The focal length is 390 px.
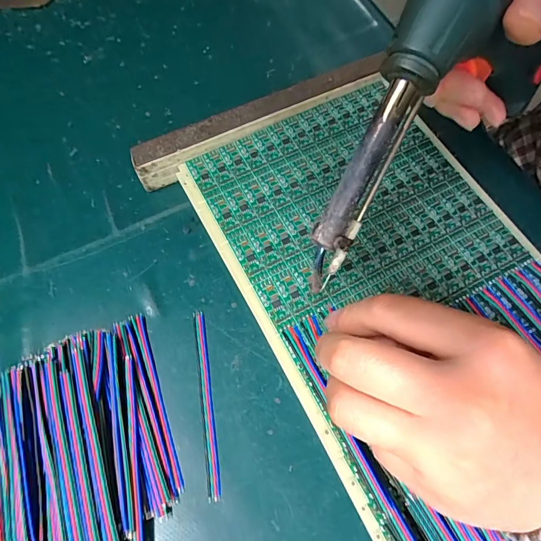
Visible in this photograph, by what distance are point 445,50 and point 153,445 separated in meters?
0.232

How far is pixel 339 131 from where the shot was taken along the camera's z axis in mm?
270

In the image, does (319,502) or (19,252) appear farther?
(19,252)

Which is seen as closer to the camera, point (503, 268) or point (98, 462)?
point (98, 462)

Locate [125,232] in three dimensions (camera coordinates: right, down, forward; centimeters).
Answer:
(-9.5, -2.5, 25.8)

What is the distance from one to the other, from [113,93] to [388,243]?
0.792 feet

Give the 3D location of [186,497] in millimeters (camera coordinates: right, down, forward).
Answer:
(-42, 114, 197)

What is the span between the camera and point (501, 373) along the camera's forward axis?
13.3 cm

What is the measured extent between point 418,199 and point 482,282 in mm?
63

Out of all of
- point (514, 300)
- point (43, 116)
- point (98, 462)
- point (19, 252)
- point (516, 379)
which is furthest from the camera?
point (43, 116)

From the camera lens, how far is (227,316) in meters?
0.236

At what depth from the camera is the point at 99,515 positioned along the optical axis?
182mm

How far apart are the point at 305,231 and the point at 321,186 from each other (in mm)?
35

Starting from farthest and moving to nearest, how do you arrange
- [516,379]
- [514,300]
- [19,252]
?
[19,252] > [514,300] > [516,379]

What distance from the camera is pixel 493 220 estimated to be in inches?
9.61

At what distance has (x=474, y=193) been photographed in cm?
25.2

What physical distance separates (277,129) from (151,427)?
7.93 inches

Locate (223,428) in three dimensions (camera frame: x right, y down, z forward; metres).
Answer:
(-0.025, 0.085, 0.211)

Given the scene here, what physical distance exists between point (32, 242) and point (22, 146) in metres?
0.081

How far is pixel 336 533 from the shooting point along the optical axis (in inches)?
7.56

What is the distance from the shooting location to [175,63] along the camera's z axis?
32.2cm

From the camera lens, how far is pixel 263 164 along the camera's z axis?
0.258 metres
